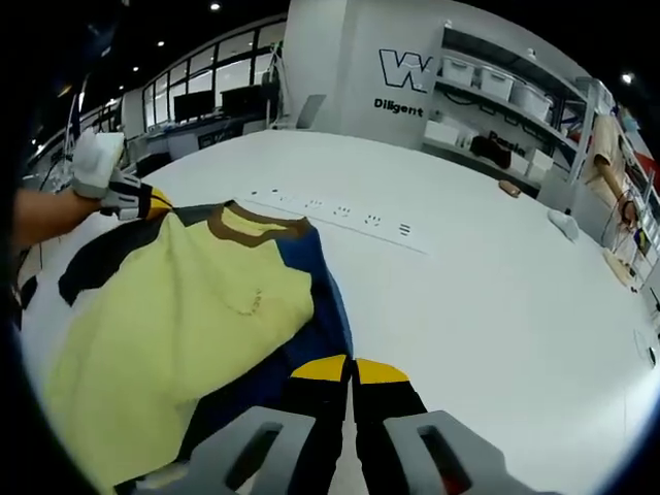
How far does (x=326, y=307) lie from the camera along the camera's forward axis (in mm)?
149

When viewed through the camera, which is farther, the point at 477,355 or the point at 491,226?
the point at 491,226

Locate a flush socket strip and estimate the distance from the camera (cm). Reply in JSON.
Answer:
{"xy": [340, 213], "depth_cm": 27.9}

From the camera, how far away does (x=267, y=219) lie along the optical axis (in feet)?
0.807

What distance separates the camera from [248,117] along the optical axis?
5.775 feet

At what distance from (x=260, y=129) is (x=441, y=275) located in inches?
98.94

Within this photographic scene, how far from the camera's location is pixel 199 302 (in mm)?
126

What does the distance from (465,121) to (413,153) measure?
1.781 meters

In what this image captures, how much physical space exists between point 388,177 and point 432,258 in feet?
0.799

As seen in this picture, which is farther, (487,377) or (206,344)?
(487,377)

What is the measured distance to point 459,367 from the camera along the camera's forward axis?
13.3cm

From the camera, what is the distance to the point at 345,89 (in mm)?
1869

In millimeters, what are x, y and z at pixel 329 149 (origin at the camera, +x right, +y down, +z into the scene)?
(-37, -308, 557)

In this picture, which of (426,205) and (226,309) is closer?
(226,309)

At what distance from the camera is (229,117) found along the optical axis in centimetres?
163.0

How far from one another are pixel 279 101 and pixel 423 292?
2.461 m

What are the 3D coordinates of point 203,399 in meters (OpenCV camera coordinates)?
(-0.080, 0.081, 0.087)

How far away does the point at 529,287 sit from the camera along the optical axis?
206 millimetres
